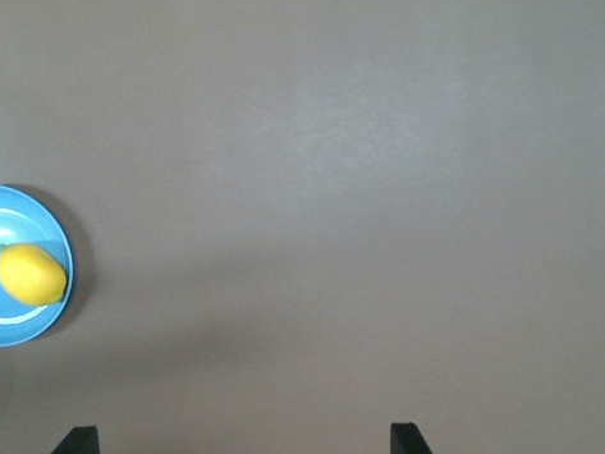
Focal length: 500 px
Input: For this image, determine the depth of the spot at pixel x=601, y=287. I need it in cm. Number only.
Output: 63.0
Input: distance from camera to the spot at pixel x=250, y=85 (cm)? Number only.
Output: 59.5
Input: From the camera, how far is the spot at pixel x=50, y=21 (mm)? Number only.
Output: 579
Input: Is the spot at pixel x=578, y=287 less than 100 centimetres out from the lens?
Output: yes
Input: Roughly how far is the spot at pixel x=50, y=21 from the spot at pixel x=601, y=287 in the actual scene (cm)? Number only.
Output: 74.6
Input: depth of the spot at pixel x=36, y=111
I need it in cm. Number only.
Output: 58.6
